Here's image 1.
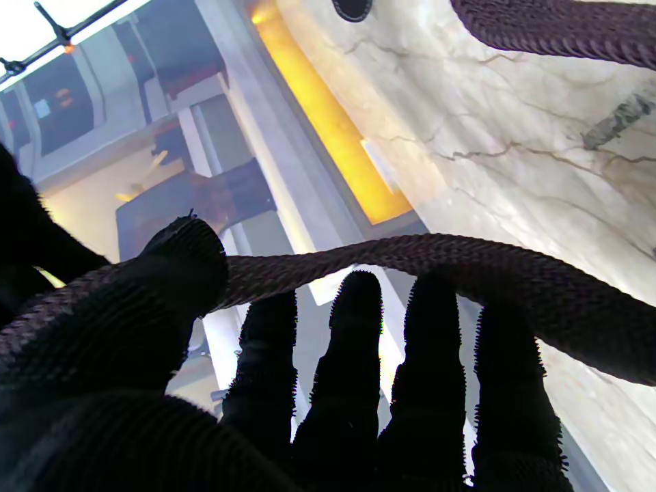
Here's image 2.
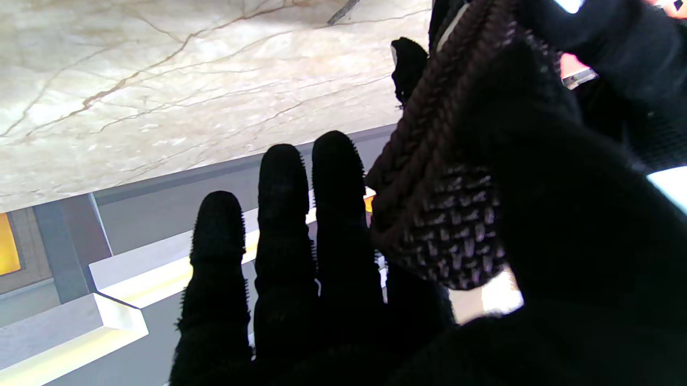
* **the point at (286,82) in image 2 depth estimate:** 28.1 centimeters.
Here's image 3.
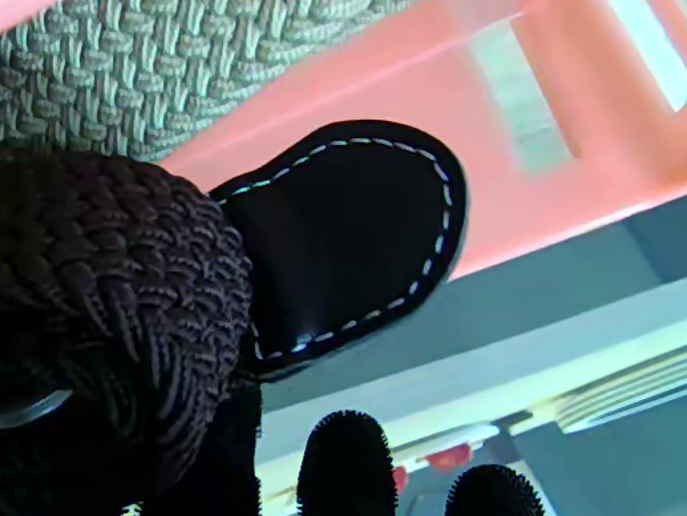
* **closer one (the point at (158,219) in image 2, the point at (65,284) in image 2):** The point at (65,284) in image 2.
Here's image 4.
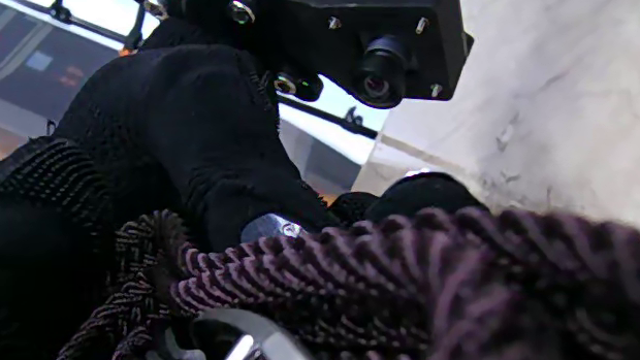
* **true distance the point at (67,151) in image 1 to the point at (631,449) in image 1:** 94.0 centimeters.
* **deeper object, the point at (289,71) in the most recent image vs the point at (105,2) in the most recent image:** The point at (105,2) in the most recent image.
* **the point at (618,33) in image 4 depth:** 32.8 centimeters.
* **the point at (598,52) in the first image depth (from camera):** 13.2 centimeters.
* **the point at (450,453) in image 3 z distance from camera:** 54.7 centimeters.
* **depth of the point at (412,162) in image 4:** 62.3 centimeters.
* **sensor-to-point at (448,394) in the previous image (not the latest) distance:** 56.2 centimeters.
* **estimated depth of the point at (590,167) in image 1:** 16.9 centimeters.
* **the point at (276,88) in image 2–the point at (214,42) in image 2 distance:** 9.5 centimeters.
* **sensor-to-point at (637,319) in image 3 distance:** 64.2 centimeters.
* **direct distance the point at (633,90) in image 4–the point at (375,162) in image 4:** 52.6 centimeters.
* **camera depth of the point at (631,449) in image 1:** 26.3 centimeters.
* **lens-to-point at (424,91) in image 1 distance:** 30.3 centimeters.
